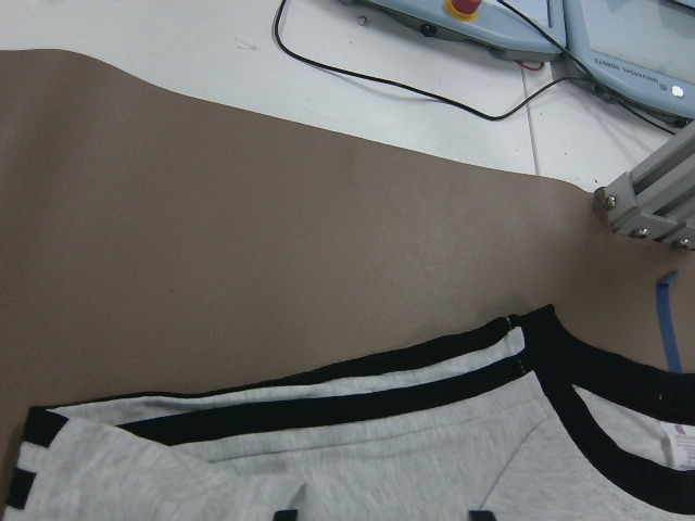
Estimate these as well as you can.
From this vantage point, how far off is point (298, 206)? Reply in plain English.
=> About 26.6cm.
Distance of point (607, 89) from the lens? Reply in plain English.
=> Maybe 54.7cm.
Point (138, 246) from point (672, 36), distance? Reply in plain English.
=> 69.4cm or so.
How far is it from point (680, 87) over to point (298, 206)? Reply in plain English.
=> They're about 53.4cm apart.
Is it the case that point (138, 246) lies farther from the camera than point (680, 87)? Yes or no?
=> no
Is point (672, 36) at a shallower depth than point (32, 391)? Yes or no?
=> no
